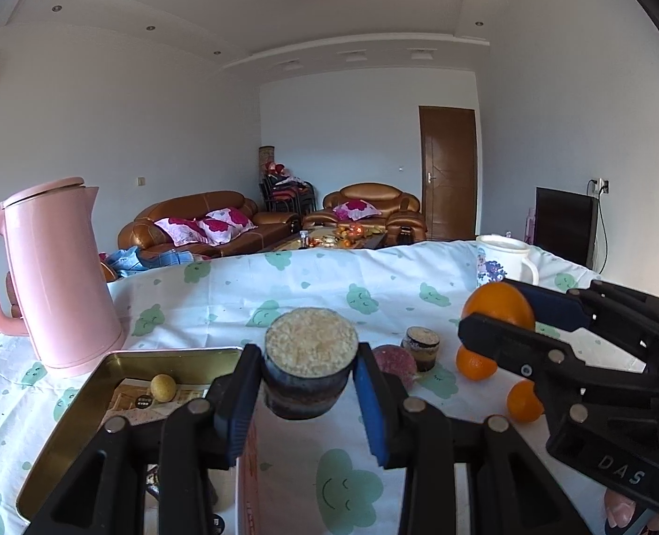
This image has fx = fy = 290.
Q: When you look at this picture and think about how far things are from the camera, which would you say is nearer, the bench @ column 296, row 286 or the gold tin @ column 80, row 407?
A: The gold tin
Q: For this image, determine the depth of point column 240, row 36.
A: 2552 millimeters
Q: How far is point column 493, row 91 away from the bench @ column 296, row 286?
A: 3918 millimeters
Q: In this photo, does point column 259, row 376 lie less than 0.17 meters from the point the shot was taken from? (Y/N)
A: Y
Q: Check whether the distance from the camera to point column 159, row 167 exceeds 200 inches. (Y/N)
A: N
